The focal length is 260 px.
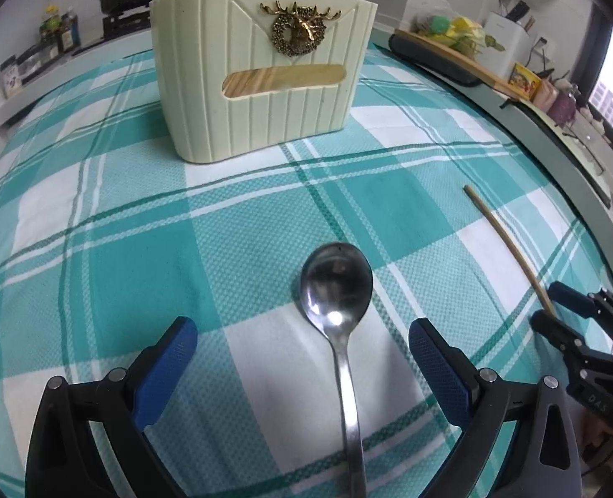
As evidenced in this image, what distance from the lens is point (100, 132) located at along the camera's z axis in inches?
7.23

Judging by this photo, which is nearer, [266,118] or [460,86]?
[266,118]

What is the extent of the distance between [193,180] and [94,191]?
3.35 inches

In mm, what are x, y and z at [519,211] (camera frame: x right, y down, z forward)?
(228, -40, 203)

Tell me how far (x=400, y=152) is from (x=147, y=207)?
20.9 cm

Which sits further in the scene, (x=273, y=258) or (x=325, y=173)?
(x=325, y=173)

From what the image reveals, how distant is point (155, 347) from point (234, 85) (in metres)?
0.146

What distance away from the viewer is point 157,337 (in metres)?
0.102

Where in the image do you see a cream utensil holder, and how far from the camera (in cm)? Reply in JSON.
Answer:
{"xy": [263, 75], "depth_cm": 13.4}

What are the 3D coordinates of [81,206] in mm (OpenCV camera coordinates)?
(-164, -31, 133)

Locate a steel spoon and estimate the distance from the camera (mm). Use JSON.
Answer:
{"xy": [338, 288], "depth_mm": 115}

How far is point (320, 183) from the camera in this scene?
171mm

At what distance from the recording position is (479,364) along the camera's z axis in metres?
0.114

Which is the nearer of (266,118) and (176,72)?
(176,72)

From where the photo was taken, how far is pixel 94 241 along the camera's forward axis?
0.122 metres

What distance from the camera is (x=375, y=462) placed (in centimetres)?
8.3

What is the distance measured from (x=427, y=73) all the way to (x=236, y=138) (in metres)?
0.530

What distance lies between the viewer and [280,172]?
0.172m

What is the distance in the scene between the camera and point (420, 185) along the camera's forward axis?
0.622ft
